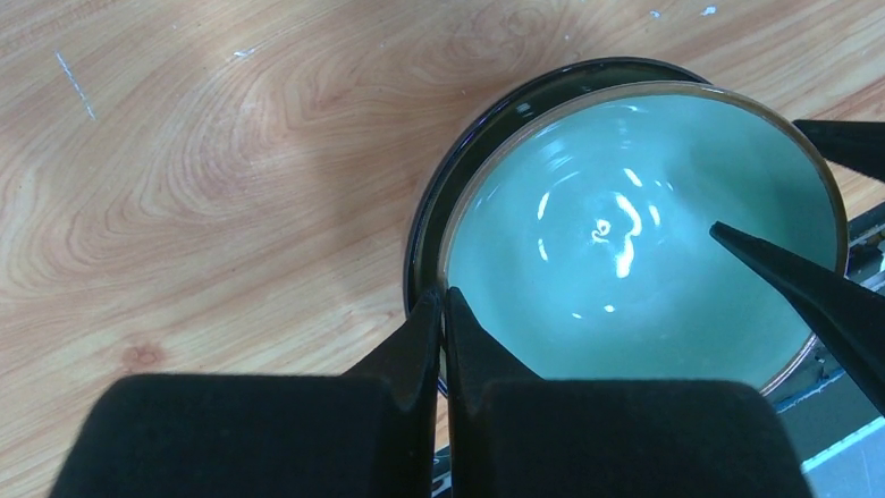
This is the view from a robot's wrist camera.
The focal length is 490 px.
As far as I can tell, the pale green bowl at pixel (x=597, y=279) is 17.5 cm from the camera.
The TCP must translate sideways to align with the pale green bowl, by 5.5 cm right.
